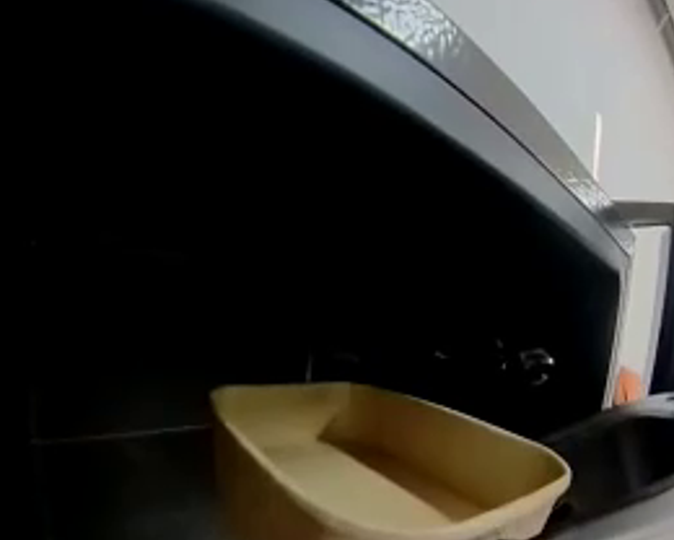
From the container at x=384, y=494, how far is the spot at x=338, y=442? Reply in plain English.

The direct distance between the container at x=384, y=494 and the spot at x=338, y=442 works out to 2.6 inches.

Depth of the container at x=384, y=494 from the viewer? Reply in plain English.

The range from the camera to the container at x=384, y=494 is 5.4 inches.

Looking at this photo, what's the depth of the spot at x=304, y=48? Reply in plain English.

In camera coordinates, the spot at x=304, y=48 has a depth of 2.8 inches.

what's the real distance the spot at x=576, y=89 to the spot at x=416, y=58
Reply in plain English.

The spot at x=576, y=89 and the spot at x=416, y=58 are 46.4 inches apart.

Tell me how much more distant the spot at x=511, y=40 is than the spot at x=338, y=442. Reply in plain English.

Relative to the spot at x=338, y=442, the spot at x=511, y=40 is further back by 21.9 inches.

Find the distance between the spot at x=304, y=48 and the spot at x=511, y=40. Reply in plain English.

Straight-line distance, the spot at x=304, y=48 to the spot at x=511, y=40: 35.4 inches.

